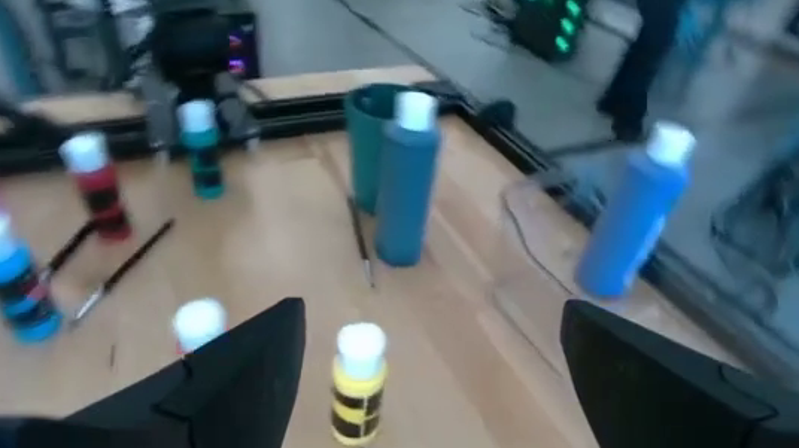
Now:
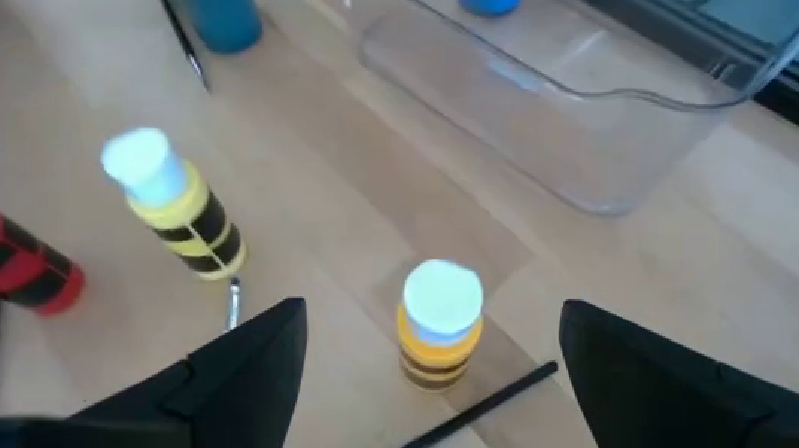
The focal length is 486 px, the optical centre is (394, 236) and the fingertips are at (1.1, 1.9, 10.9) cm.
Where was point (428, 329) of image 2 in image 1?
out of view
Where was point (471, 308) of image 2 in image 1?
out of view
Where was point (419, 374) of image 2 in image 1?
out of view
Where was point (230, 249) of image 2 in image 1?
[372, 425]
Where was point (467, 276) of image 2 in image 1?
out of view
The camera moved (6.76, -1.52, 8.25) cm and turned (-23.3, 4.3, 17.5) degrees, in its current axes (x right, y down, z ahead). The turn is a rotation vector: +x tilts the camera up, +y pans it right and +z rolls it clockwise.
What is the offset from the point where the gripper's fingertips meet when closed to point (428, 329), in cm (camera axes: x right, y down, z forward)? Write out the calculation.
In image 1: out of view, so can't triangulate
Estimated depth ≈ 15.9 cm
Right of the camera = (x - centre x) * depth / focal length = (428 - 394) * 15.9 / 486 = 1.1 cm
Down from the camera = (y - centre y) * depth / focal length = (329 - 236) * 15.9 / 486 = 3.0 cm
From the fingertips = (right, down, depth) - fingertips = (1.1, 3.0, 15.9) - (1.1, 1.9, 10.9) = (0.0, 1.1, 5.0) cm
Between the fingers? no
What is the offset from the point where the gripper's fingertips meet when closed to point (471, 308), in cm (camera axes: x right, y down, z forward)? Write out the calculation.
In image 1: out of view, so can't triangulate
Estimated depth ≈ 16.0 cm
Right of the camera = (x - centre x) * depth / focal length = (471 - 394) * 16.0 / 486 = 2.5 cm
Down from the camera = (y - centre y) * depth / focal length = (308 - 236) * 16.0 / 486 = 2.4 cm
From the fingertips = (right, down, depth) - fingertips = (2.5, 2.4, 16.0) - (1.1, 1.9, 10.9) = (1.4, 0.5, 5.1) cm
Between the fingers? no
